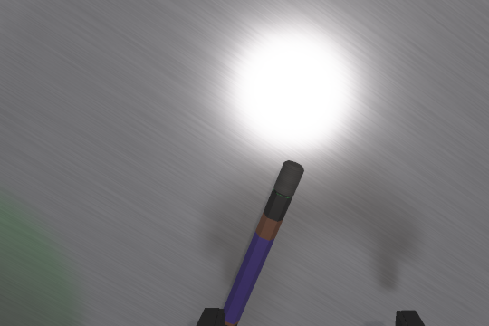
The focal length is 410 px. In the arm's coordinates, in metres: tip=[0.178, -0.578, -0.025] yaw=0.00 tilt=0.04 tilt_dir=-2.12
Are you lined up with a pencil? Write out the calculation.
Pencil: at (259, 248)
Where the gripper would land: (309, 297)
Gap right in the image ≈ -0.021 m
Gap up in the image ≈ 0.029 m
Image right, in the arm's axes = (cos(yaw), sin(yaw)) = (cos(0.00), sin(0.00)) = (1.000, 0.000)
Image up, in the arm's axes = (-sin(yaw), cos(yaw)) = (0.000, 1.000)
Move = gap right · image right + gap up · image up = -0.021 · (1.000, 0.000) + 0.029 · (0.000, 1.000) = (-0.021, 0.029) m
Goal = tip + move = (0.178, -0.578) + (-0.021, 0.029) = (0.157, -0.549) m
Distance to move = √((-0.021)² + 0.029²) = 0.036 m
Lined up (within 0.02 m)? 0.036 ≥ 0.02, so no
